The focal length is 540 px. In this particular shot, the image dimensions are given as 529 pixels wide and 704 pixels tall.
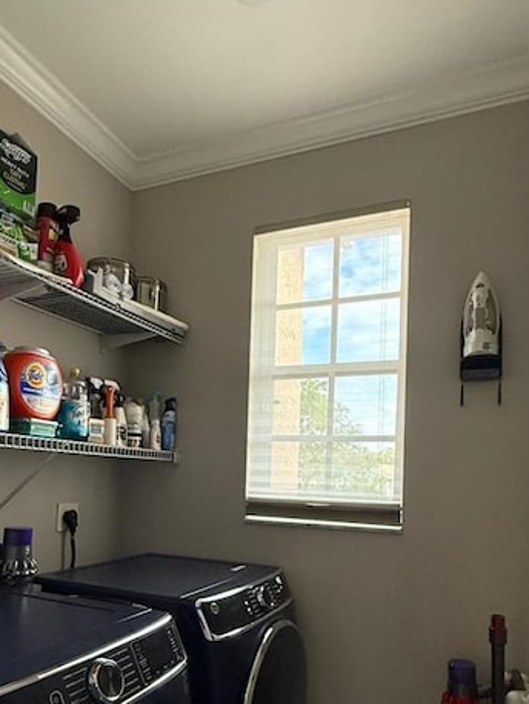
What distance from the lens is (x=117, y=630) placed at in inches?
38.2

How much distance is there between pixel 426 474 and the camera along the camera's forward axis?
5.93ft

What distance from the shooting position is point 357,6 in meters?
1.80

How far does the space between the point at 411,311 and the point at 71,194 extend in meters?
1.33

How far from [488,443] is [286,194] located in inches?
47.2

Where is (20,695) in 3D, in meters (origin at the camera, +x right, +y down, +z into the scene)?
(-0.37, 0.51, 0.70)

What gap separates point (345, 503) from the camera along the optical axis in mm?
1905

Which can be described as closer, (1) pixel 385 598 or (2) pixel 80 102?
(1) pixel 385 598

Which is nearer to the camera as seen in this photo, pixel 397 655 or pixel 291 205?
pixel 397 655

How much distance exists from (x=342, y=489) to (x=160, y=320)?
3.06 ft

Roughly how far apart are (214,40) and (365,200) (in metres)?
0.70

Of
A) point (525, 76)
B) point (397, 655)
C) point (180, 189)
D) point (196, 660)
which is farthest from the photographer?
point (180, 189)

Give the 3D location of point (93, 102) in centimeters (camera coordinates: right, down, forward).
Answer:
(-63, -86, 218)

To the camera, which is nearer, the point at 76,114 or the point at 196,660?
the point at 196,660

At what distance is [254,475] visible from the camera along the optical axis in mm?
2068

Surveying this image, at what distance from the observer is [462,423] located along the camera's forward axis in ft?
5.92

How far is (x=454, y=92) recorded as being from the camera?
6.71 feet

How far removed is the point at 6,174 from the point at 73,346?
2.18 ft

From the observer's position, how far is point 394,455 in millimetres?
1917

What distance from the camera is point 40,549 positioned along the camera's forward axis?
1.75 m

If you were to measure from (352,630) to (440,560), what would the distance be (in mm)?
394

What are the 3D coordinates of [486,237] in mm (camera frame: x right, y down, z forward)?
(724, -342, 1931)

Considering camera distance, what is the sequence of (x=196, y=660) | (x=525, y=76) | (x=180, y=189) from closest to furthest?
1. (x=196, y=660)
2. (x=525, y=76)
3. (x=180, y=189)
